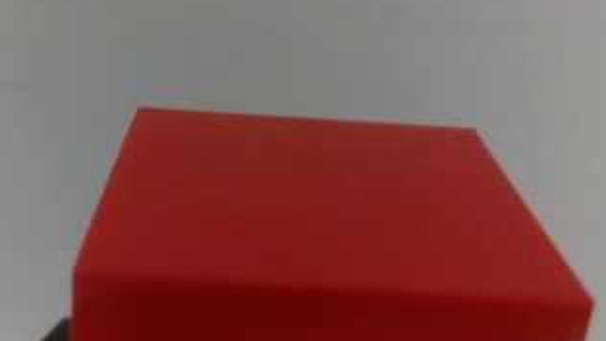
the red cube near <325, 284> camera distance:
0.084 m
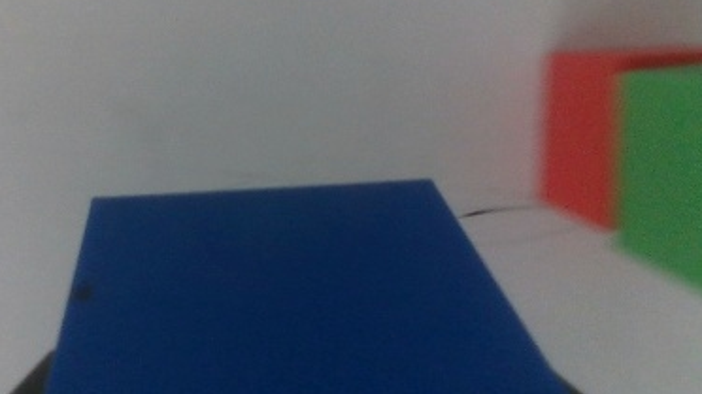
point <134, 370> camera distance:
0.101 m
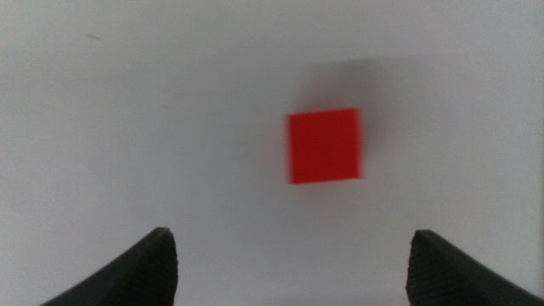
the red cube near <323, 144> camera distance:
0.251 m
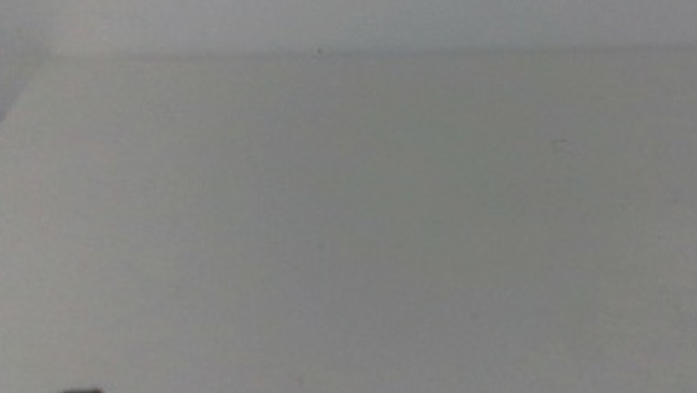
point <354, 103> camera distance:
0.585 m
